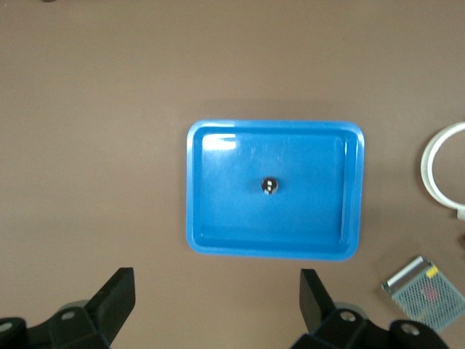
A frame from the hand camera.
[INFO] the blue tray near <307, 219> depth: 22 in
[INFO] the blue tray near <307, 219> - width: 13 in
